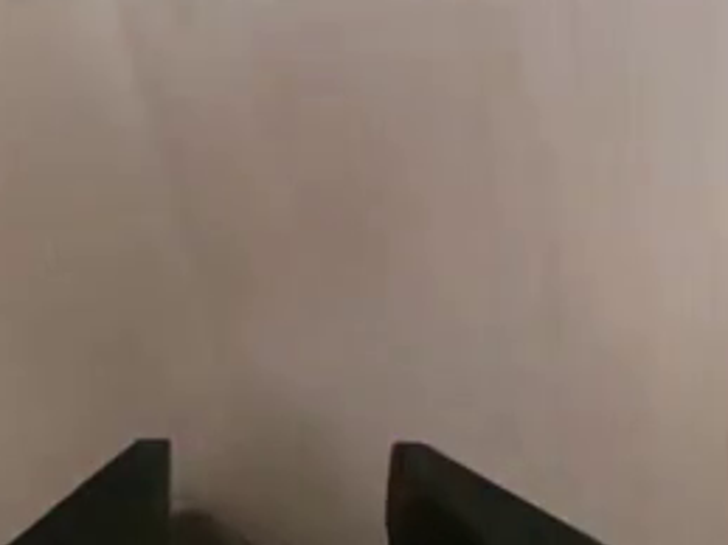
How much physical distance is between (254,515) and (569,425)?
56mm

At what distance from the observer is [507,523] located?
0.084 meters

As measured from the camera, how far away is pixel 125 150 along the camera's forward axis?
0.117 metres

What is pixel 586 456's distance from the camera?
0.539 ft

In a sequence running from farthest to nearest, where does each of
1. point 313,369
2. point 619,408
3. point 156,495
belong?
point 619,408
point 313,369
point 156,495

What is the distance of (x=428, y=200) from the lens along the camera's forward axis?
0.450 feet

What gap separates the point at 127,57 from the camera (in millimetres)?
114

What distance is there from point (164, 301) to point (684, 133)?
0.084 m

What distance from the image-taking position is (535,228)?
5.74 inches

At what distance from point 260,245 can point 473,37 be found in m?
0.041

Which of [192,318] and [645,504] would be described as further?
[645,504]

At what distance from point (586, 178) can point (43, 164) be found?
81mm

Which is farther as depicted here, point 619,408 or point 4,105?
point 619,408

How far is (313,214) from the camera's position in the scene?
13.0 centimetres

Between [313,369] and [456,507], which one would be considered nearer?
[456,507]

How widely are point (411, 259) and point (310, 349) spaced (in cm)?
2.0

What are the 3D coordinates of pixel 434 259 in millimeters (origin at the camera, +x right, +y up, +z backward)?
(10, 2, -140)

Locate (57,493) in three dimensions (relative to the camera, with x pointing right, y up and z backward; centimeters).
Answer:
(-4.5, -3.2, -12.7)

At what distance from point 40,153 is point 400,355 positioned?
6.2 cm

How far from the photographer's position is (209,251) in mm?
126

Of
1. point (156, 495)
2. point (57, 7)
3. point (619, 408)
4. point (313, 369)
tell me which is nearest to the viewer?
point (156, 495)

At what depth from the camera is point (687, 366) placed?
16.6 cm

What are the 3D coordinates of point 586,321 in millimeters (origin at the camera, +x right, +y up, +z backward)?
(35, -8, -155)
